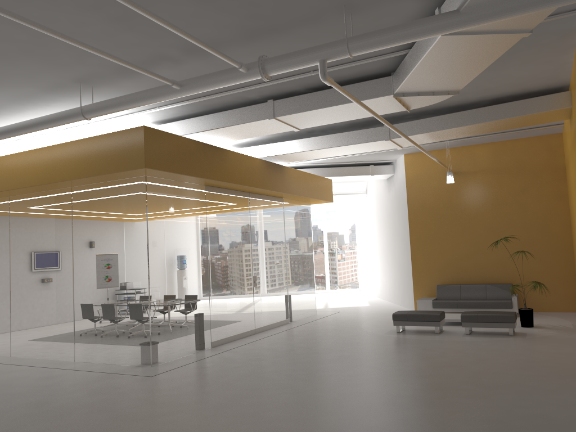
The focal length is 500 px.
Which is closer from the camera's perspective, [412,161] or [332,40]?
[332,40]

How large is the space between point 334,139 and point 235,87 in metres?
3.30

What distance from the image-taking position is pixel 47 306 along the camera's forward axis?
971cm

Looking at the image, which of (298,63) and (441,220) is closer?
(298,63)

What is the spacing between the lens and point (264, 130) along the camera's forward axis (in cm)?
926

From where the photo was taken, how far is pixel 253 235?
1178 centimetres

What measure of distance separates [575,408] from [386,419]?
2024 millimetres

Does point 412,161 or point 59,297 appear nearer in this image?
point 59,297

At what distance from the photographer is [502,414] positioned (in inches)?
206

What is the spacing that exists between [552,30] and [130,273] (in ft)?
24.4

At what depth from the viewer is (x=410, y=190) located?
1430 cm

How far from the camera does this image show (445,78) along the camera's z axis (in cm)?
692

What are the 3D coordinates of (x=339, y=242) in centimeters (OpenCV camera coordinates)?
(230, 117, 2227)

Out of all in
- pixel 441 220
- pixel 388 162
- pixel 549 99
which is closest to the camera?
pixel 549 99

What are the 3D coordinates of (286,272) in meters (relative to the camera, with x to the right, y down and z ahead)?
(-0.04, 1.49, 13.12)

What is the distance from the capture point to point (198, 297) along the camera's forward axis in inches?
383

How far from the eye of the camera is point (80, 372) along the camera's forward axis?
8.37 meters

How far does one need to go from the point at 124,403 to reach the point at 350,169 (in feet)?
35.1

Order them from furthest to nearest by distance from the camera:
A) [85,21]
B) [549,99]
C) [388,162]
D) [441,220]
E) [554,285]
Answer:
1. [388,162]
2. [441,220]
3. [554,285]
4. [549,99]
5. [85,21]

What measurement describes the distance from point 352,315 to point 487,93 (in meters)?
7.16

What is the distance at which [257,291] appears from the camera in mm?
11735

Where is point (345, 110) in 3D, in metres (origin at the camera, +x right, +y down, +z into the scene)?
(0.94, -1.74, 8.24)

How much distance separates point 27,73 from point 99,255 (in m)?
3.45
